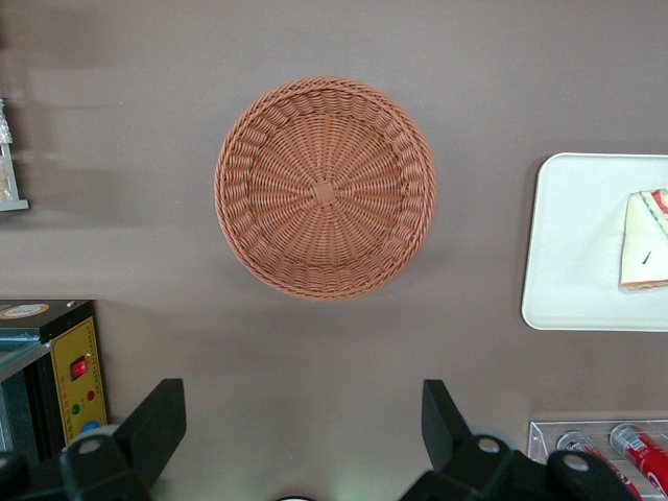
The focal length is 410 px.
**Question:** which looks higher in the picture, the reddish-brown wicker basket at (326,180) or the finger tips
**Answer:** The reddish-brown wicker basket at (326,180) is higher in the picture.

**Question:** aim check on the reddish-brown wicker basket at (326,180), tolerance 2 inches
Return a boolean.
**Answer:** False

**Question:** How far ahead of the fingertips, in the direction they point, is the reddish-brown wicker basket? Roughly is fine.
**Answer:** The approach depth from the fingertips to the reddish-brown wicker basket is about 17 inches.

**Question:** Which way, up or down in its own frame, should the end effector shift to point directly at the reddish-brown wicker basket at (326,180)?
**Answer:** For pointing at the reddish-brown wicker basket at (326,180), the required vertical shift in the gripper's frame is up.

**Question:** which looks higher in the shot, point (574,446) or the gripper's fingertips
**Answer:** In the shot, the gripper's fingertips appear higher than point (574,446).

